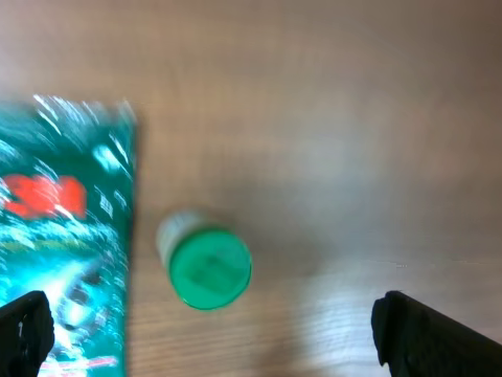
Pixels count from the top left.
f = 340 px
Distance, the green packet located at (39, 157) to the green cap located at (210, 261)? Round it. Tell me briefly. Answer: ~18 cm
What's the actual width across the green cap located at (210, 261)? Round it. Tell me briefly. Answer: 7 cm or so.
How far does the camera sit from the green packet located at (39, 157)? Round it. Tell me briefly. Answer: Close to 30 cm.
